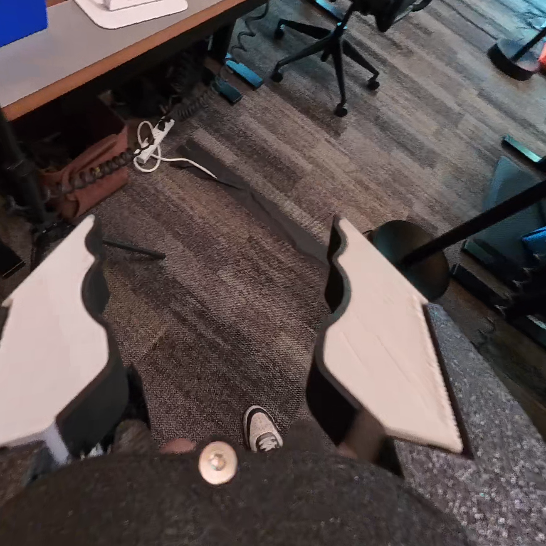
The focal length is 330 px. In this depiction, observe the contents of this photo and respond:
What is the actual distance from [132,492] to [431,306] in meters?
0.080

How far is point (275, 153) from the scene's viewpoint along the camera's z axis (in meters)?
1.552

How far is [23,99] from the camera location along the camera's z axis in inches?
18.34

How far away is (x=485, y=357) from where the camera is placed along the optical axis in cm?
157.1

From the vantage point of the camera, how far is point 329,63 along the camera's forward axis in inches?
77.10

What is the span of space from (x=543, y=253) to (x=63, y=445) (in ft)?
7.347

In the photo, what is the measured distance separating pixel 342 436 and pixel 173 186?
52.53 inches

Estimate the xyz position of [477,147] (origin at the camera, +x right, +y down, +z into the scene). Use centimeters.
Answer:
(120.4, -77.3, 218.0)

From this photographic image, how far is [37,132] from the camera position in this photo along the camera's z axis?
110.2 cm

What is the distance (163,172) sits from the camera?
1288 millimetres

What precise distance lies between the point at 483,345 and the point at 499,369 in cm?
10.1

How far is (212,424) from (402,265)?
96.4cm

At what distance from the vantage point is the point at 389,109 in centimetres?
200.8

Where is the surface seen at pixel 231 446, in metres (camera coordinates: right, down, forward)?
(-0.008, 0.029, 0.058)

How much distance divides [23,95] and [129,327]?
0.744 meters

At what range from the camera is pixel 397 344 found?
0.272 feet

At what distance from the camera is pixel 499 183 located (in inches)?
81.82

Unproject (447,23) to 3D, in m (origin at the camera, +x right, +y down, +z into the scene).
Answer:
(1.334, -1.964, 2.708)
